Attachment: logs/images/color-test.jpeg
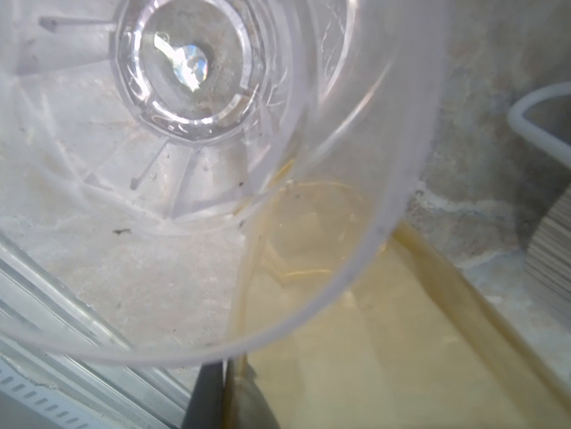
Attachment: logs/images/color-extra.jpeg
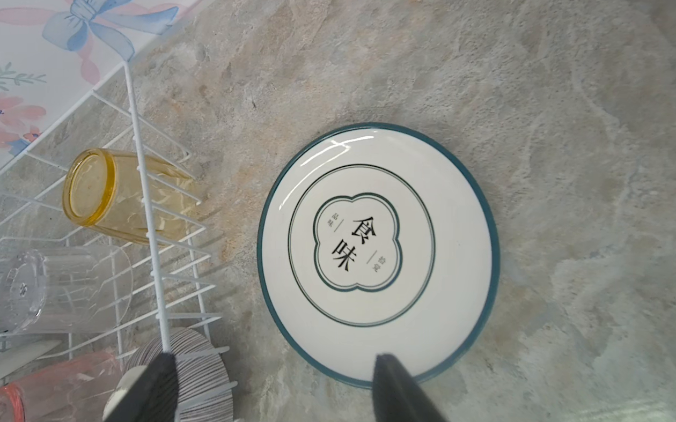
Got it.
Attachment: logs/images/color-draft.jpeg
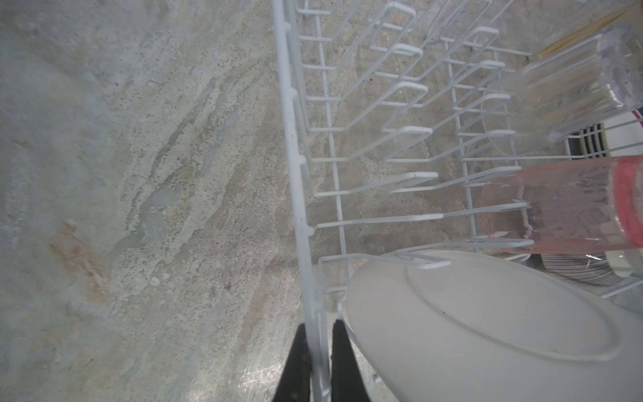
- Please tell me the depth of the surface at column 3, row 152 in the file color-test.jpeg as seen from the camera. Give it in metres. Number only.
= 0.112
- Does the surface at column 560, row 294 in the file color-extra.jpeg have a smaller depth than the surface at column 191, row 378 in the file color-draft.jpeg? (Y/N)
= N
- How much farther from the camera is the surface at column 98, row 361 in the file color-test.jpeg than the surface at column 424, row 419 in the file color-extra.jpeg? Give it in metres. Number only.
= 0.117
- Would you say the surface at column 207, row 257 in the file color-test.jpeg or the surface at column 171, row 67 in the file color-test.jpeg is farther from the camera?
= surface at column 207, row 257 in the file color-test.jpeg
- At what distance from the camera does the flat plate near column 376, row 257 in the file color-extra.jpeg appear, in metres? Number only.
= 0.290
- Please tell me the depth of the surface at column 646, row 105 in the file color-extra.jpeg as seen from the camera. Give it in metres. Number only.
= 0.252
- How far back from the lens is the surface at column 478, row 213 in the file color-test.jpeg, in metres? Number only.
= 0.157
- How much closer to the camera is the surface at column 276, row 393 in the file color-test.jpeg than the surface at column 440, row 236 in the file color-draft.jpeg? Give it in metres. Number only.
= 0.179
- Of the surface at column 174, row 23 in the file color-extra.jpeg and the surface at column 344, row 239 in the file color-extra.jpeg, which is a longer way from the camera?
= surface at column 174, row 23 in the file color-extra.jpeg
